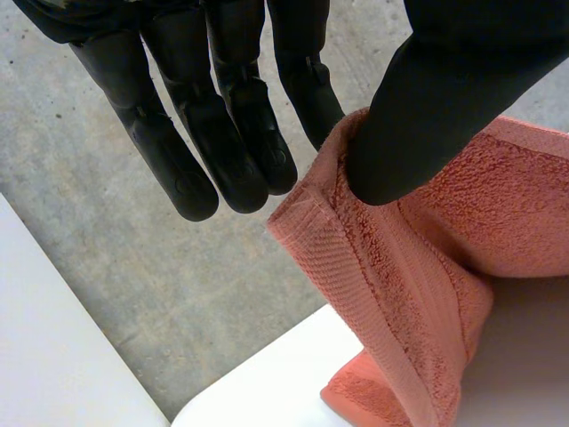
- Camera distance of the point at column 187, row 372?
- The point at column 187, row 372 has a depth from the camera of 21.7 inches.
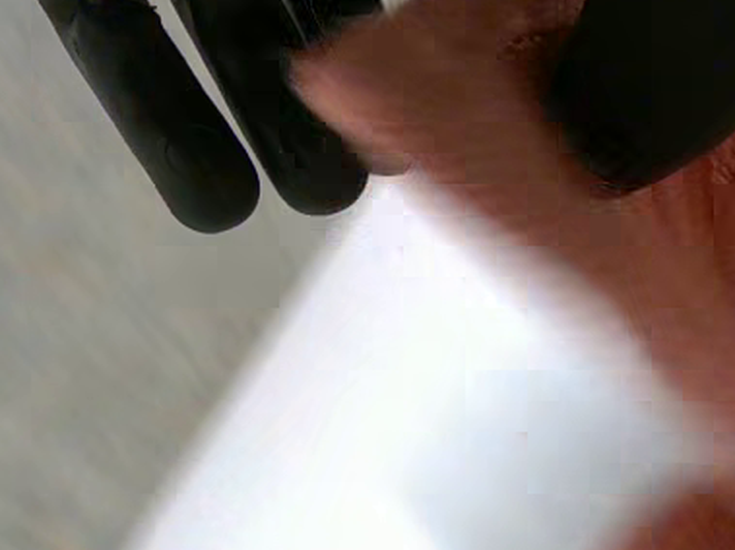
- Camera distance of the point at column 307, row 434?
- The point at column 307, row 434 has a depth from the camera of 19.0 inches.
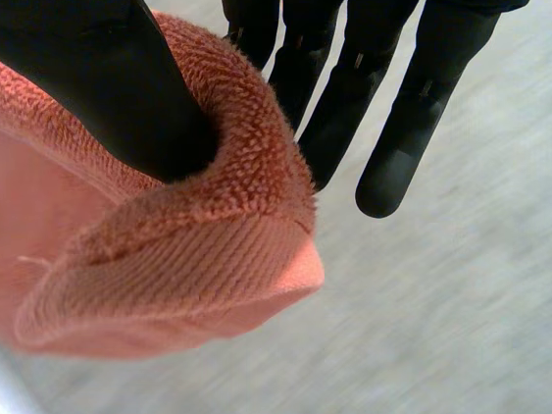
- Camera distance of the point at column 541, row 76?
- The point at column 541, row 76 has a depth from the camera of 18.3 inches.
